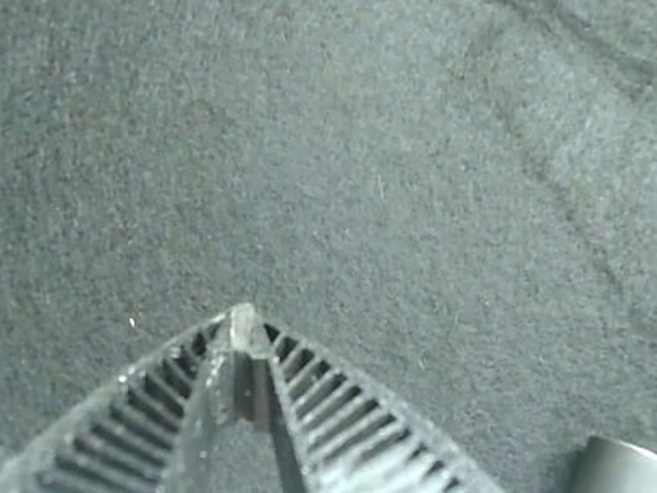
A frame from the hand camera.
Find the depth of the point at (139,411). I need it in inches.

3.9

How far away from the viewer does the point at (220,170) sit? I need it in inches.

6.4

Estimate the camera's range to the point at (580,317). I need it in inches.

6.4

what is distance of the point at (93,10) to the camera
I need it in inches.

6.6

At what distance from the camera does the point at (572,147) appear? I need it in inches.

6.8

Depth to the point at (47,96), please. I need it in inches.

6.4

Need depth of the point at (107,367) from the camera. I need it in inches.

5.9

